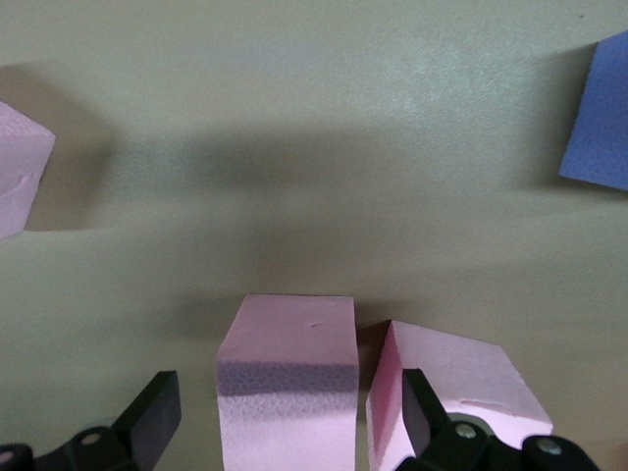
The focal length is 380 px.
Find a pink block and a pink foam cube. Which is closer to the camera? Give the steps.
Pink block: at (287, 360), depth ≈ 15.3 cm
Pink foam cube: at (26, 142), depth ≈ 18.3 cm
Compare the depths: 15.3 < 18.3
Closer: pink block
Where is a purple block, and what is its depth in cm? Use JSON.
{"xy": [596, 157], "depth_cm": 15.4}
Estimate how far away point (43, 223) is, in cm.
21.5
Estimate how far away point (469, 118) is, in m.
0.178
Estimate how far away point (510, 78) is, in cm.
17.1
